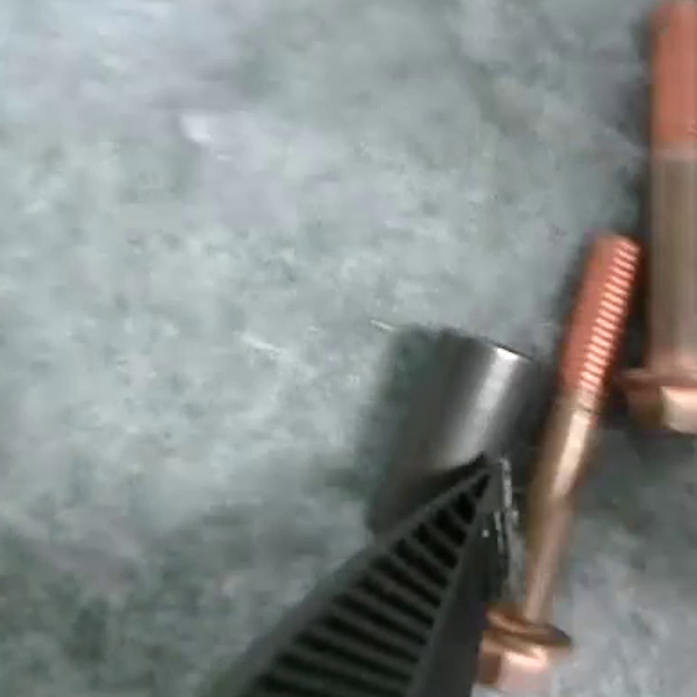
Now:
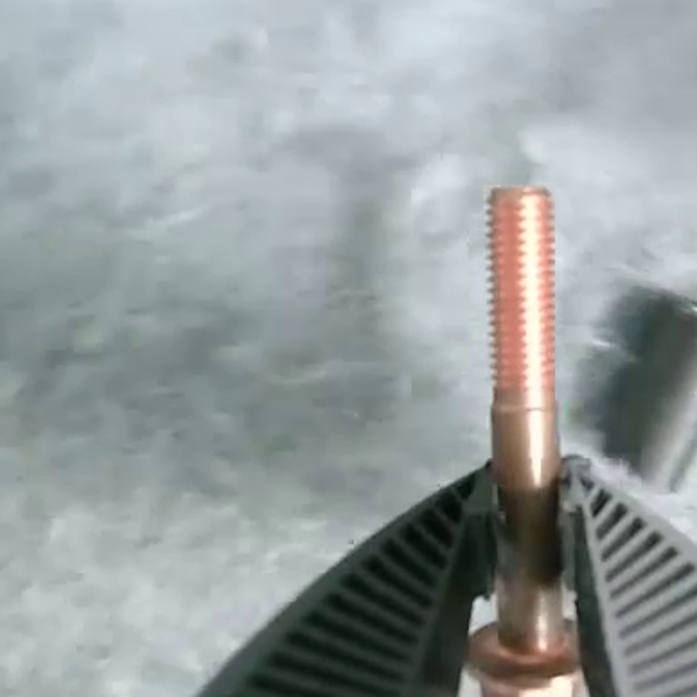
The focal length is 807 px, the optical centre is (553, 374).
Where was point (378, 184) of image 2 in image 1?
[38, 179]
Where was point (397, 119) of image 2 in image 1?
[66, 112]
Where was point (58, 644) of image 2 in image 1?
out of view
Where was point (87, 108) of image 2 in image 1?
out of view
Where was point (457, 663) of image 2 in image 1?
on the gripper
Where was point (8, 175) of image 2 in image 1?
out of view
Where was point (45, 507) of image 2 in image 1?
out of view
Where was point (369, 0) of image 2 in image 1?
out of view
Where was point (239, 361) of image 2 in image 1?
out of view
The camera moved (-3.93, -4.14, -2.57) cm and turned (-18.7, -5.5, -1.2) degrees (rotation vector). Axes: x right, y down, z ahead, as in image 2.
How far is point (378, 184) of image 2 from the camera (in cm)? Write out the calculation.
Same point in image 1: (38, 179)
Lens distortion: small
Corrected for the turn = (38, 179) rotated by (18.7, 5.5, 1.2) degrees = (84, -125)
Shift in y = -125 − 184 = -309 px
Pixels from centre = -125 − 374 = -499 px
Depth = (focal length × move down − pixels from centre × move ahead) ÷ shift = (807 × (-4.14) − (-499) × (-2.57)) ÷ (-309) = (-3340.98 − 1282.43) ÷ (-309) = -4623.41 ÷ (-309) = 15.0 cm
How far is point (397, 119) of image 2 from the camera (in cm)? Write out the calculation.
Same point in image 1: (66, 112)
Lens distortion: small
Corrected for the turn = (66, 112) rotated by (18.7, 5.5, 1.2) degrees = (100, -212)
Shift in y = -212 − 119 = -331 px
Pixels from centre = -212 − 374 = -586 px
Depth = (focal length × move down − pixels from centre × move ahead) ÷ shift = (807 × (-4.14) − (-586) × (-2.57)) ÷ (-331) = (-3340.98 − 1506.02) ÷ (-331) = -4847 ÷ (-331) = 14.6 cm
